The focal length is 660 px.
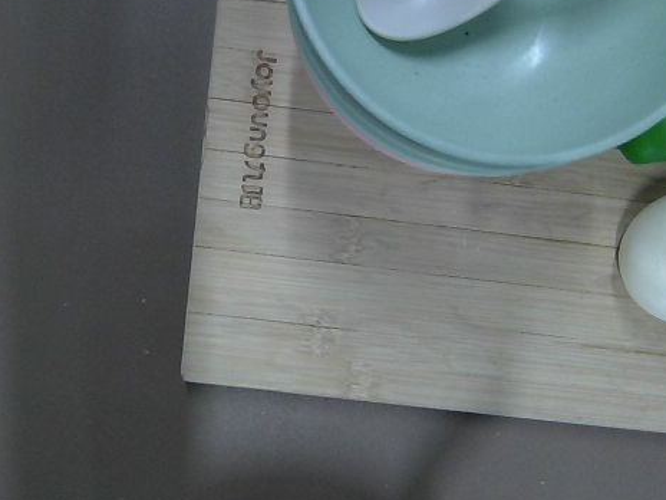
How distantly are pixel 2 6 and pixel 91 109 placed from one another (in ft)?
0.202

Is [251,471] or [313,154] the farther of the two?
[251,471]

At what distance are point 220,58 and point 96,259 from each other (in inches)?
4.42

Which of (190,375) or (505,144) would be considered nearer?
(505,144)

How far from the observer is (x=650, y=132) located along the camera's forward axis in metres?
0.262

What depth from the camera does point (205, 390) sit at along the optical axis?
1.067 ft

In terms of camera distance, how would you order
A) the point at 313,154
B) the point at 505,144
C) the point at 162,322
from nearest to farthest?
the point at 505,144 < the point at 313,154 < the point at 162,322

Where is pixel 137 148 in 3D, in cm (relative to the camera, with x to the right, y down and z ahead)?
(-9.2, -4.8, 30.9)

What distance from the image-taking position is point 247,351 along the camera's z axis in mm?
308

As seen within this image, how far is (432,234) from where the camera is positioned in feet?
0.995

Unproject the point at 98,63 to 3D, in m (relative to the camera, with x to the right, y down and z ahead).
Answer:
(-0.109, -0.086, 0.303)

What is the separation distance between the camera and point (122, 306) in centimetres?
31.9

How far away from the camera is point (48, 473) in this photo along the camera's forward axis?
1.081ft

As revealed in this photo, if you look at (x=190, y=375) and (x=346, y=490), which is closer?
(x=190, y=375)

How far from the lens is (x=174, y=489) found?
33.2cm

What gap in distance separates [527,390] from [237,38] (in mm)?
209

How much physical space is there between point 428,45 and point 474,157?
0.069 m

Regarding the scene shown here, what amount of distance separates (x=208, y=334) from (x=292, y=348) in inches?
1.54

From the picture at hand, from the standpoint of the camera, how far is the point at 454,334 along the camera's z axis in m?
0.310

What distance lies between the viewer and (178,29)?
30.2cm

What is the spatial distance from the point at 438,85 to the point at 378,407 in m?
0.164

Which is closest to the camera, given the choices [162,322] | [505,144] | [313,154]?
[505,144]

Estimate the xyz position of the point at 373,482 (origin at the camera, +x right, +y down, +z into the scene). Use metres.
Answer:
(0.020, 0.115, 0.333)
